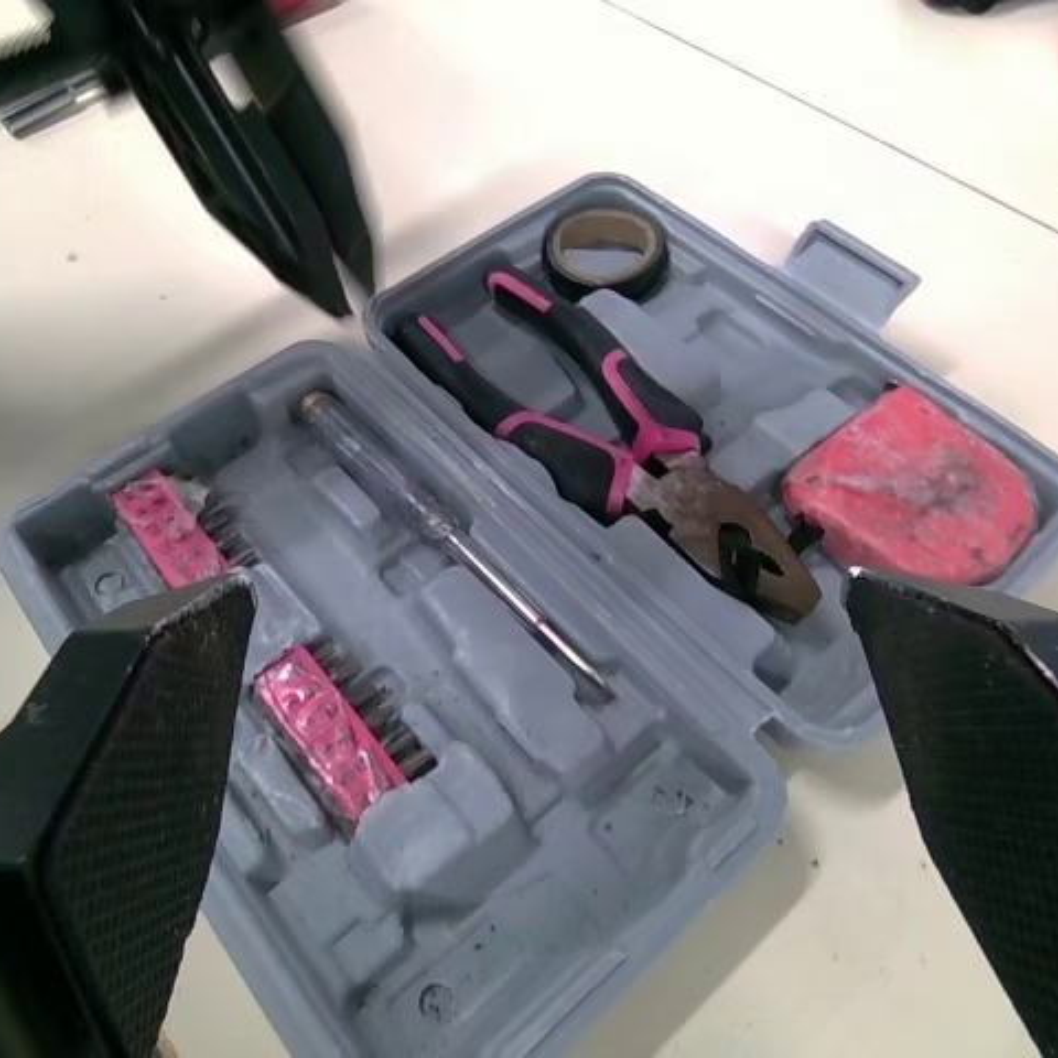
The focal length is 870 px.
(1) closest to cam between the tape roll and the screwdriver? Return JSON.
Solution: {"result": "screwdriver"}
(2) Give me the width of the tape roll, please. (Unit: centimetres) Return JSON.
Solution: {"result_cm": 4.4}
